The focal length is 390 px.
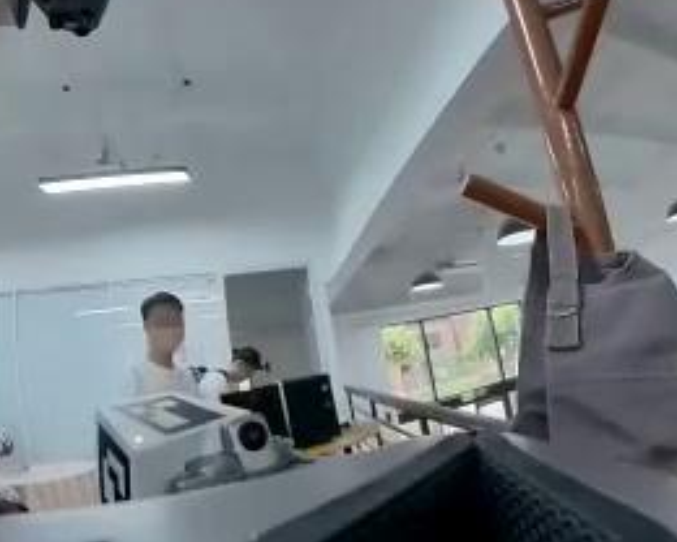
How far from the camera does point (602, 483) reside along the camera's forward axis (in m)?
0.066

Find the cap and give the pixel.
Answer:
[615,347]

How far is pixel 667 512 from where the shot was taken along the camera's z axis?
0.051 metres

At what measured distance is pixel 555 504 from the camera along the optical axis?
0.065 m

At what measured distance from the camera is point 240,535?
0.235 ft

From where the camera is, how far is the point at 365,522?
0.072 metres
